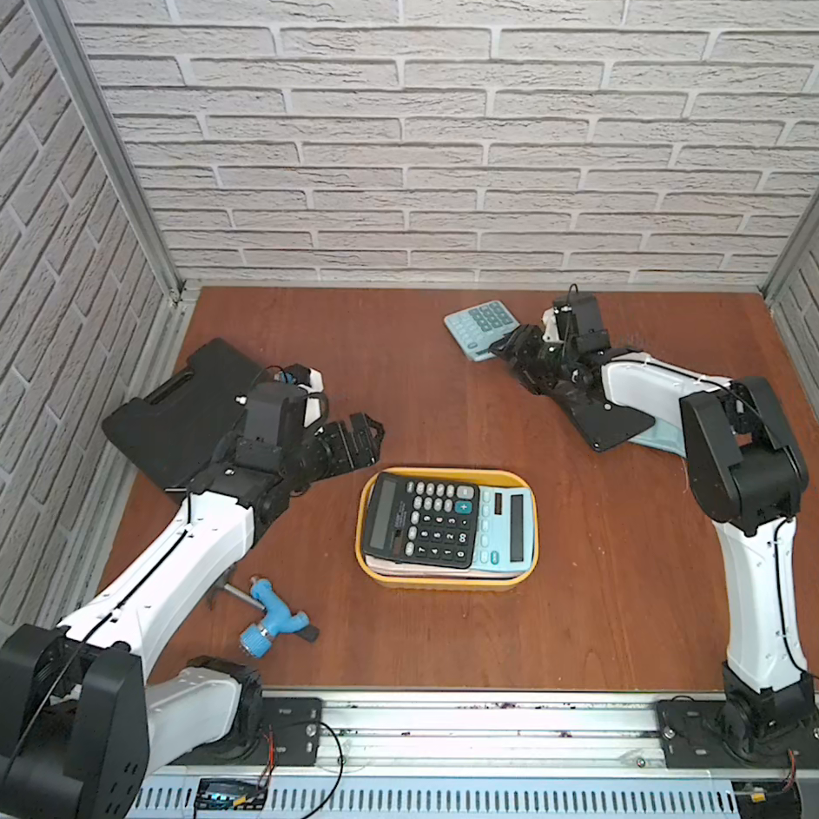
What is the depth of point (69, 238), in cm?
92.5
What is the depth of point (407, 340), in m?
1.144
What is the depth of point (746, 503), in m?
0.590
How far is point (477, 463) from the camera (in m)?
0.993
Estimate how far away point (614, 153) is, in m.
1.048
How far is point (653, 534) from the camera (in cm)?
92.6
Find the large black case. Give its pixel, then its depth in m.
(168, 430), 0.965 m
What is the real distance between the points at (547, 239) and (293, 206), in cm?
47.2
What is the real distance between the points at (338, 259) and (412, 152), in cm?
28.2
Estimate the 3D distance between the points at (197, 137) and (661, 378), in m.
0.807
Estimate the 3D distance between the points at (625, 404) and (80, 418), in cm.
80.3
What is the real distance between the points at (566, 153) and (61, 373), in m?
0.850
